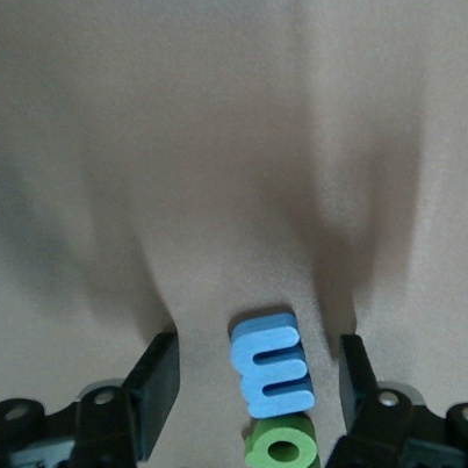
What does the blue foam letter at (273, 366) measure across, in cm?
Close to 2.2 cm.
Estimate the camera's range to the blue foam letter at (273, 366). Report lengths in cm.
15.0 cm, roughly.
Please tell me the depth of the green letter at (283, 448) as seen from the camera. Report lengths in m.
The depth is 0.171 m.
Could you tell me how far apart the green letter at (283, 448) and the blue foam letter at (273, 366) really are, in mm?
That's roughly 45 mm.
